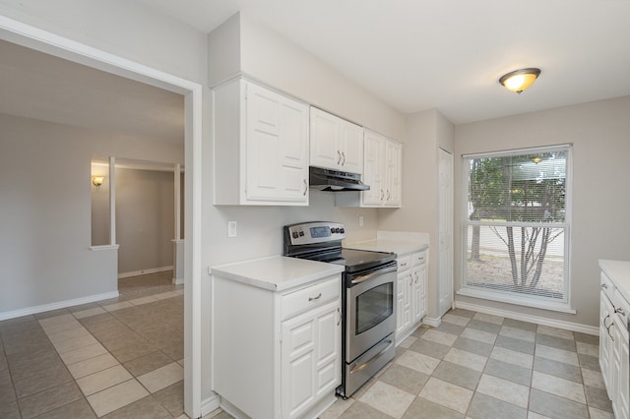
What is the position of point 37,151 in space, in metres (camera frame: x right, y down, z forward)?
(-3.61, -0.75, 3.85)

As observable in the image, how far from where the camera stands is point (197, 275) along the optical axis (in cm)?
194

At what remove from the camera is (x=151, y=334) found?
317cm

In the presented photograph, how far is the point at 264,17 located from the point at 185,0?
46cm

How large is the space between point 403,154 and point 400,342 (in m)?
2.19

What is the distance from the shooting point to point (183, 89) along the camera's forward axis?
1.93 metres

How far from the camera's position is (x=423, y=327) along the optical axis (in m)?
3.45

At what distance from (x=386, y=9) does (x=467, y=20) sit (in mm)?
552

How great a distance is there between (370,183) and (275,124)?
142cm

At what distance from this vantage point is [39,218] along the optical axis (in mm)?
3869

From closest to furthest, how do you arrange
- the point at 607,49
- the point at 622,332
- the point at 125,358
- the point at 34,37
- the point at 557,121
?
the point at 34,37 < the point at 622,332 < the point at 607,49 < the point at 125,358 < the point at 557,121

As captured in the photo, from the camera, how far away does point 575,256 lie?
3355mm

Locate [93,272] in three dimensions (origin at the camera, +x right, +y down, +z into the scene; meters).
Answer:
(-3.24, 0.93, 4.31)

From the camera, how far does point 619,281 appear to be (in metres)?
1.78

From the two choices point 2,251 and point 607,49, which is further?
point 2,251

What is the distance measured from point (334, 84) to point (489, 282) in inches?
130

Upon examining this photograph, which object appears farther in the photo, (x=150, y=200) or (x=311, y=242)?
(x=150, y=200)

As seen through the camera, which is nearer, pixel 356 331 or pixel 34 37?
pixel 34 37

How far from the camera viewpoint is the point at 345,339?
6.92 ft

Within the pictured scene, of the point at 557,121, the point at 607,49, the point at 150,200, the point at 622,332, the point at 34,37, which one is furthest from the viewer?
the point at 150,200

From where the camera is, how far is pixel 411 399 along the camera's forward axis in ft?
6.98

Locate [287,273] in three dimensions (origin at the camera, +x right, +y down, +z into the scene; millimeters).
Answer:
(-171, 406, 1865)

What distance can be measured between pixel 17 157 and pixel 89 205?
0.94 metres
